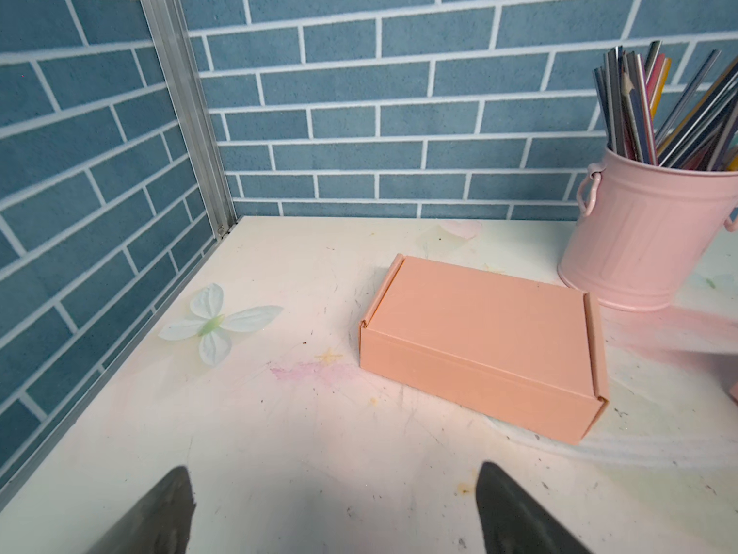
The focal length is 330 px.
The box @ 490,340 lies roughly 17.2 cm from the fingertips.
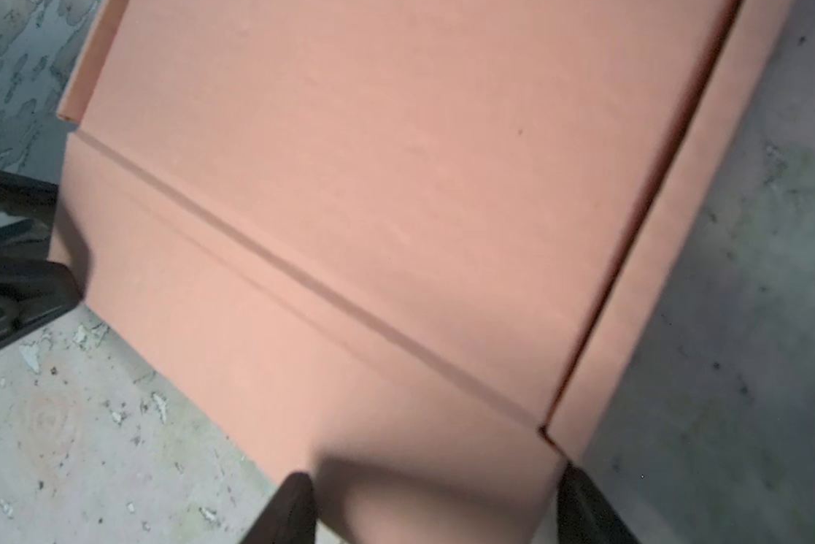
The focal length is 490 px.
The box @ 442,15 lies roughly 8.6 cm from the fingertips.
